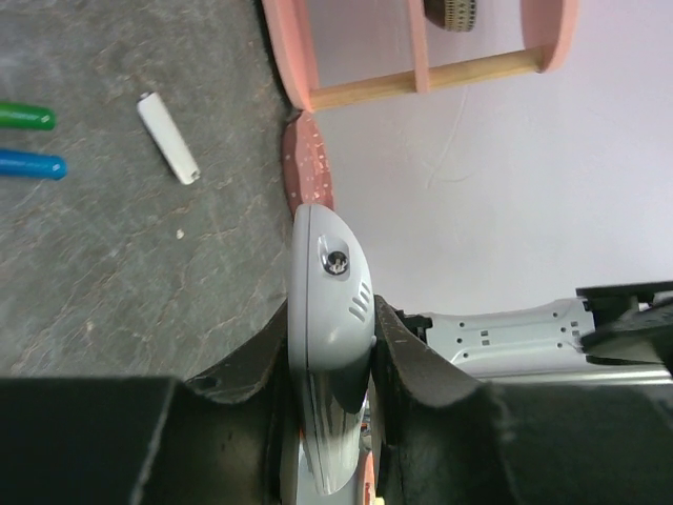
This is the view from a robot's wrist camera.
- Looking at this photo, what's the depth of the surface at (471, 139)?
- 71.8cm
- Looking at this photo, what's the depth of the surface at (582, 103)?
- 67.5cm
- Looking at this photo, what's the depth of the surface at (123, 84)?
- 24.4cm
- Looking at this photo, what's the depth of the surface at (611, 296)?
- 46.8cm
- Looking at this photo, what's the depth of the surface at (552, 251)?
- 75.7cm
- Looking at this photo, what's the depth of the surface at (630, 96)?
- 66.1cm
